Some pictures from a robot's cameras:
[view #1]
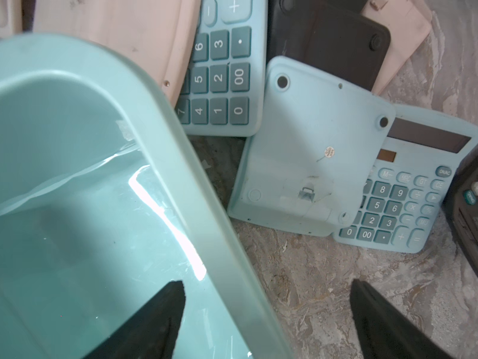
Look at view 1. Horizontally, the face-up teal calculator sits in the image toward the right.
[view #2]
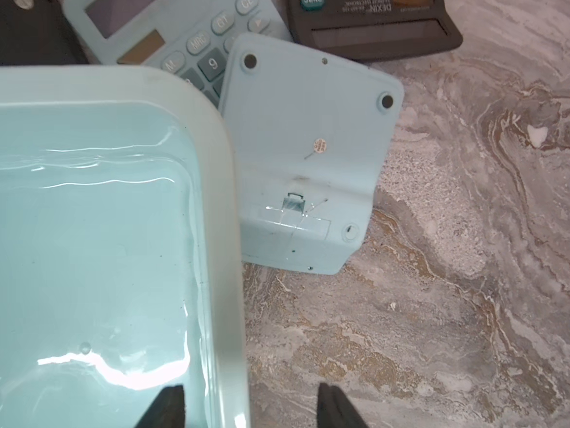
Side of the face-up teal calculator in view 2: left.
